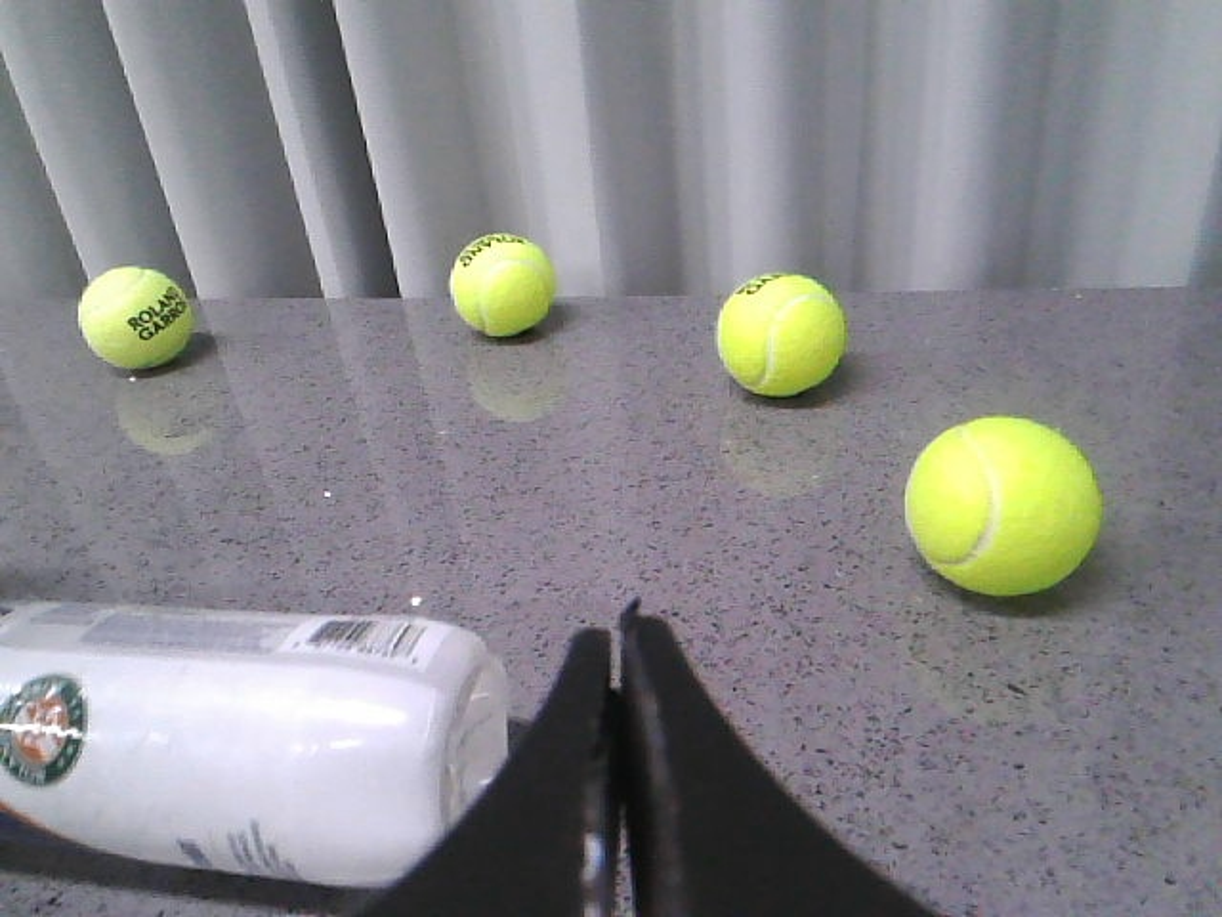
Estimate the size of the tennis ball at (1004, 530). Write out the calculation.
Physical span ≈ 6.4 cm
Edges: (1004, 417), (1004, 595)
Apparent span = 595 - 417 = 178 px
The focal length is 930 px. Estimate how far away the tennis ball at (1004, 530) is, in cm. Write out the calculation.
Depth = focal length · physical span / apparent span = 930 · 6.4 / 178 = 33.4 cm
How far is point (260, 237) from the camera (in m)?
0.73
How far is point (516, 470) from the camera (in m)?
0.47
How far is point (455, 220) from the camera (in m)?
0.69
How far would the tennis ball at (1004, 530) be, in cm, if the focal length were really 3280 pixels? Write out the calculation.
Depth = focal length · physical span / apparent span = 3280 · 6.4 / 178 = 117.9 cm
